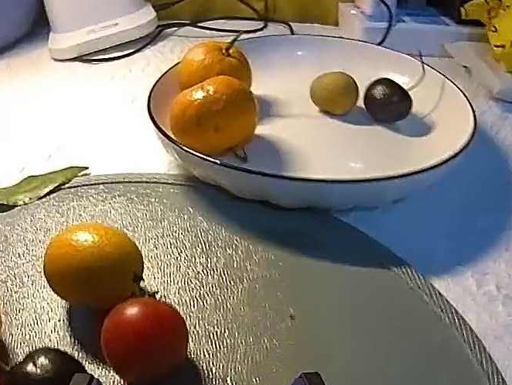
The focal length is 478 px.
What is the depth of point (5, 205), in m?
0.23
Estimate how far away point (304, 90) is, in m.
0.28
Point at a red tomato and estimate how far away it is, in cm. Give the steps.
Location: (143, 339)
Opposite edges: (108, 362), (180, 313)
Size in the image = √((180 − 108)² + (362 − 313)²) = 87 px
Actual size ≈ 2.7 cm
Depth = focal length × actual size / size in the image = 478 × 2.7 / 87 = 14.8 cm
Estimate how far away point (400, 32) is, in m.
0.33
